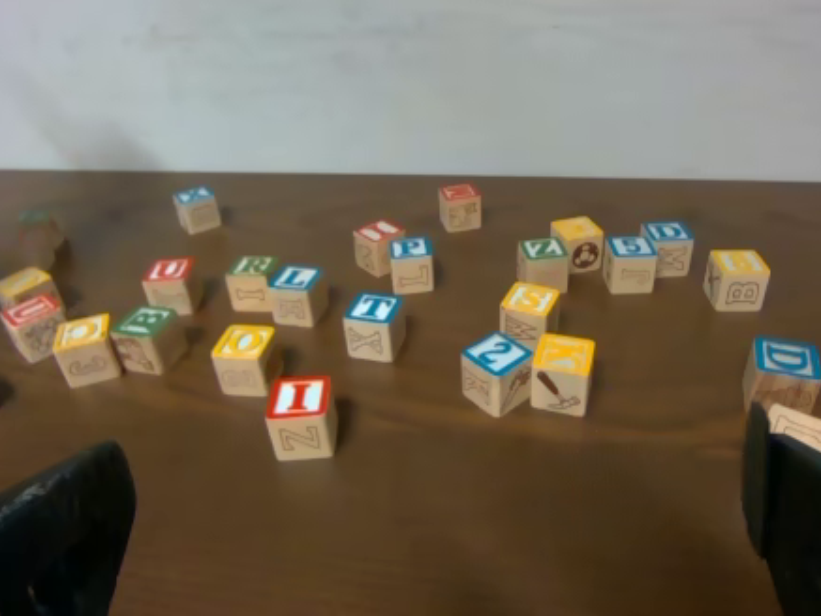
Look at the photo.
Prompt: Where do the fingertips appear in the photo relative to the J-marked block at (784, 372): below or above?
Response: below

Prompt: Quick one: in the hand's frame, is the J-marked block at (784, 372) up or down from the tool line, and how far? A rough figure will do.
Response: down 10 centimetres

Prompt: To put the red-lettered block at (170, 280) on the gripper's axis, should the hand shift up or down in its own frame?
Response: down

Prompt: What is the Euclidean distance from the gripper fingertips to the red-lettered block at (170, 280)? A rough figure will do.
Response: 37 centimetres

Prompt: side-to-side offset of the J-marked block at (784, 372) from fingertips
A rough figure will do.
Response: right 18 centimetres

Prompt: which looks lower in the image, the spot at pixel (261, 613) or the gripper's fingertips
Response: the spot at pixel (261, 613)

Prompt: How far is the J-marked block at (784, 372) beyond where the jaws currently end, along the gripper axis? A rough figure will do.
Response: 19 centimetres

